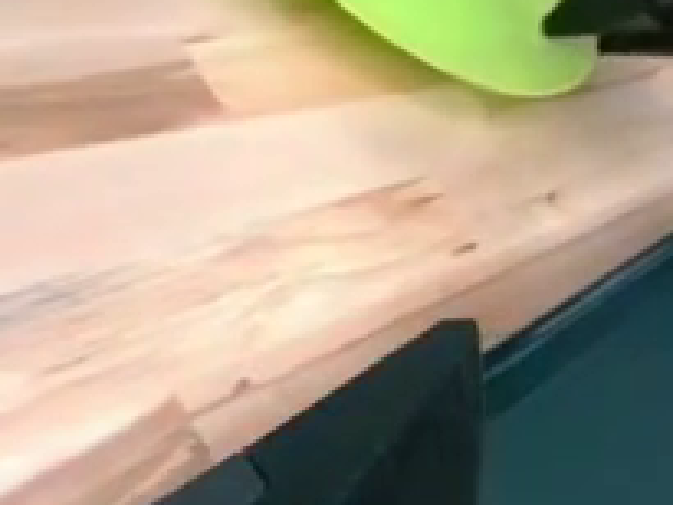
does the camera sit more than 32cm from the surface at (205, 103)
yep
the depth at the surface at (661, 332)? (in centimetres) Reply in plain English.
The camera is 49.2cm from the surface at (661, 332).
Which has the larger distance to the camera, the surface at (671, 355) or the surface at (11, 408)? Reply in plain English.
I'd go with the surface at (671, 355).
